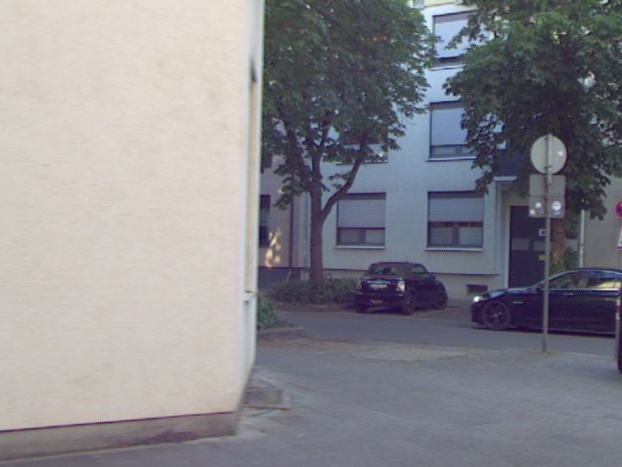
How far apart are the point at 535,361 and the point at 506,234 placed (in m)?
18.5

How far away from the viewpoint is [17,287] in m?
5.79

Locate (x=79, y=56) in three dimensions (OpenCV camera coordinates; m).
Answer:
(-1.58, -1.15, 6.02)

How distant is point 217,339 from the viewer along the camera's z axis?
665cm

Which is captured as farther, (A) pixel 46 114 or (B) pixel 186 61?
(B) pixel 186 61

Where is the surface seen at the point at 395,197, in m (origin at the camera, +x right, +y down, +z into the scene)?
(2.96, -1.22, 31.36)

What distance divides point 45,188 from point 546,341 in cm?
1205

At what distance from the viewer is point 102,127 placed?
6.12 meters

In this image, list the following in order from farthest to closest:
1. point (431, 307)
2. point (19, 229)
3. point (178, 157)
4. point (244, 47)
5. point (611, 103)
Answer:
point (431, 307)
point (611, 103)
point (244, 47)
point (178, 157)
point (19, 229)

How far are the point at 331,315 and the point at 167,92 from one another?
48.5ft

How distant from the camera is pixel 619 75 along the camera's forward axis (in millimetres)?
20424

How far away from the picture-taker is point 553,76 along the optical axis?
62.9 feet

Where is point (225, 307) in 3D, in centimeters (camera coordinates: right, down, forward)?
(-66, 55, 671)

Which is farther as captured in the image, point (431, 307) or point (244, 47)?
point (431, 307)

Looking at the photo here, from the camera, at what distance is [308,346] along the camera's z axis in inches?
538

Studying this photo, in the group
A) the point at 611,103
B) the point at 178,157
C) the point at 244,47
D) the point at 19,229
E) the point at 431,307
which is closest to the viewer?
the point at 19,229

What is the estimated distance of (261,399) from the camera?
798 cm

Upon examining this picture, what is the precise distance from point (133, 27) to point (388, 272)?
1914cm

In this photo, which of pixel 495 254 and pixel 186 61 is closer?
pixel 186 61

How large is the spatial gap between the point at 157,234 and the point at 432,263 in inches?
973

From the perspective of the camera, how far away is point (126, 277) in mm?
6251

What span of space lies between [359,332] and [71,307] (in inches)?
443

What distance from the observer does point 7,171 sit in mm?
5784
